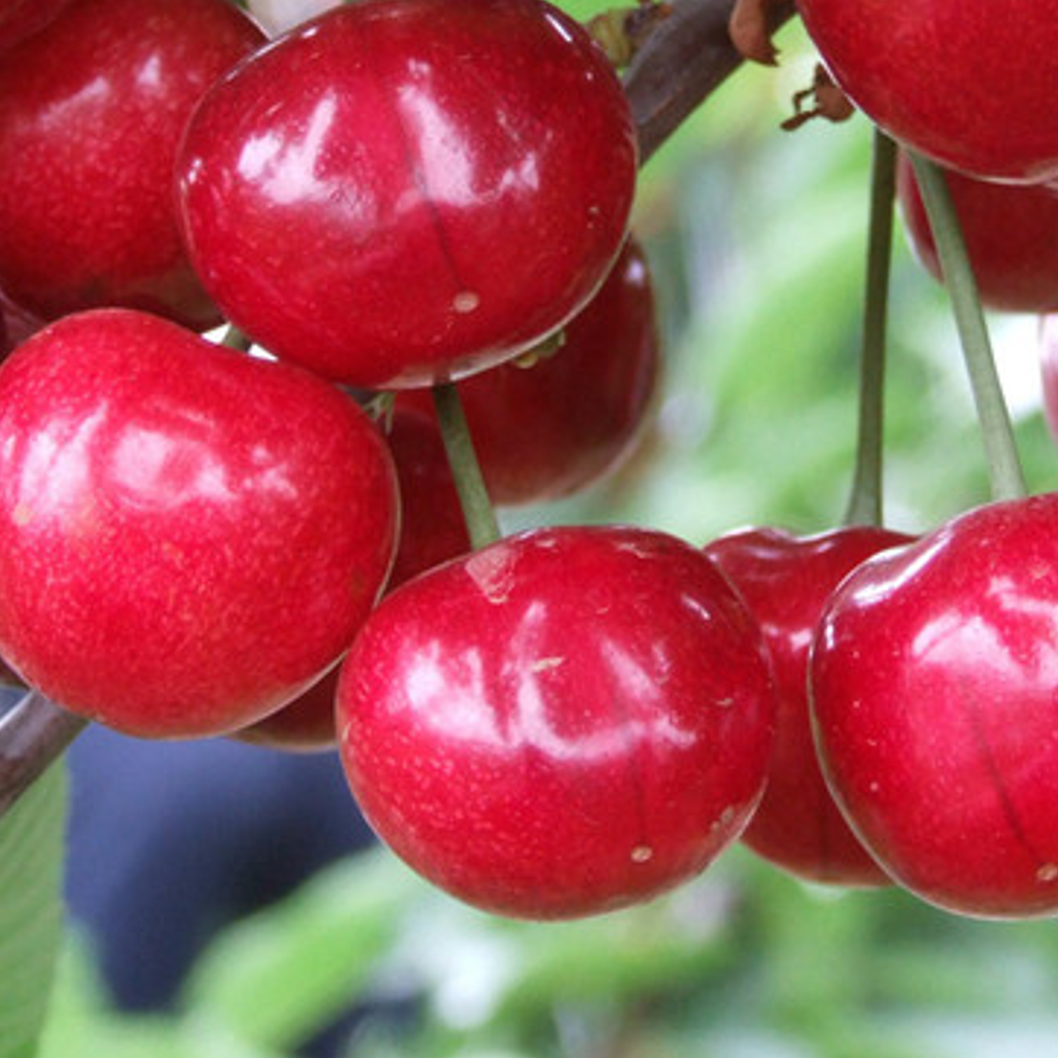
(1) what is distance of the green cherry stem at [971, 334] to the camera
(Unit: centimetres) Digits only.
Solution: 21.3
